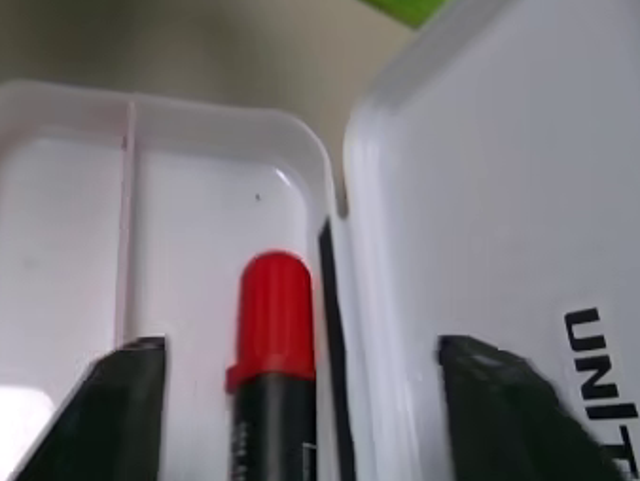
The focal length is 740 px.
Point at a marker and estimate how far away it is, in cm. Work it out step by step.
Location: (271, 436)
Opposite edges: (232, 463), (315, 462)
Size in the image = √((315 - 232)² + (463 - 462)²) = 83 px
Actual size ≈ 1.5 cm
Depth = focal length · actual size / size in the image = 740 · 1.5 / 83 = 13.4 cm
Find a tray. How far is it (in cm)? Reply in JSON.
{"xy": [38, 266], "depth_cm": 15.8}
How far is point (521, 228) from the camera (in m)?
0.128
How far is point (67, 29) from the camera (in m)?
0.193
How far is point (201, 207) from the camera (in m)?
0.174
